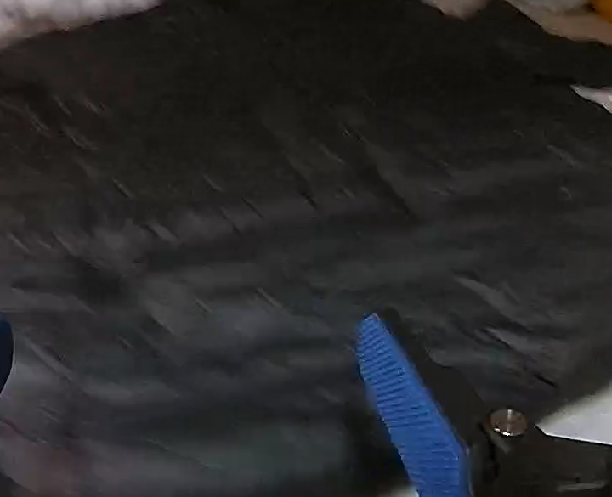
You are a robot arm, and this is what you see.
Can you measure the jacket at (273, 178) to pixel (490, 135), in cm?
16.6cm.
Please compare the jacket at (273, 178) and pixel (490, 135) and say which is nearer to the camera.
The jacket at (273, 178).
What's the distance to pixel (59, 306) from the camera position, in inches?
7.9in.
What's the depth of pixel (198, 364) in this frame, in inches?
7.6in.
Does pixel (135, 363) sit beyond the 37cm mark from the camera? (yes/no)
No.
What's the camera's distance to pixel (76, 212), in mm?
253mm.
